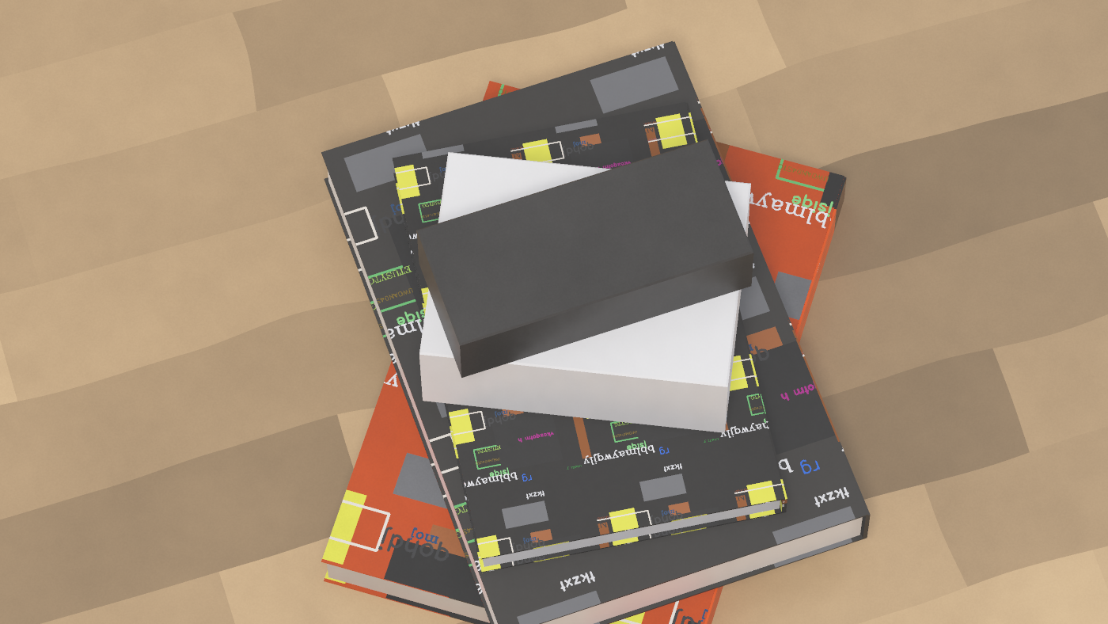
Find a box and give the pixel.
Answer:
(585, 257)

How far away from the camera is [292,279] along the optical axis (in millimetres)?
2227

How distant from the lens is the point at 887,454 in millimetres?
2189

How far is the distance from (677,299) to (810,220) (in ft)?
0.488

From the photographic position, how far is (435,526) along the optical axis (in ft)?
7.056

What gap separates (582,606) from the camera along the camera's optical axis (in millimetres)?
2105

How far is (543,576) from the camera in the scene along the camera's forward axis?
2.111 m

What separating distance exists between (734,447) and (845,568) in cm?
8.8

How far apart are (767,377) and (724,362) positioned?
0.072 meters

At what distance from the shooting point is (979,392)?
220.1cm

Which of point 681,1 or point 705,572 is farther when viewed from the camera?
point 681,1

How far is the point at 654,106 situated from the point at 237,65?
20.2 cm

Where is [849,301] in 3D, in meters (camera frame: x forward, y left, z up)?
(2.221, -0.132, 0.005)

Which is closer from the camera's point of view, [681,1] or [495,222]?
[495,222]

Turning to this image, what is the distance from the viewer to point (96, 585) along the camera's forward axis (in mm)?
2165

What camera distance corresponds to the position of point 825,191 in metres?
2.218

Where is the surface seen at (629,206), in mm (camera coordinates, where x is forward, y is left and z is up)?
(2075, -32, 44)

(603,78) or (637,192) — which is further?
(603,78)
